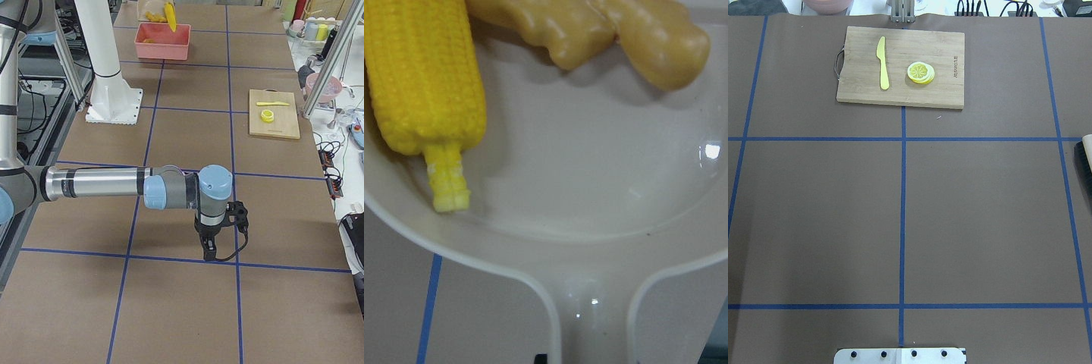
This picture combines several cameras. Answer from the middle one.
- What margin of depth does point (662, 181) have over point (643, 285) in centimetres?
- Depth difference is 6.9 cm.
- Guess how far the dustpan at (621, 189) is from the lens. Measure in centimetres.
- Its depth is about 19.3 cm.
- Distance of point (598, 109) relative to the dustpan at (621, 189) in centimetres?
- About 4.8 cm apart.
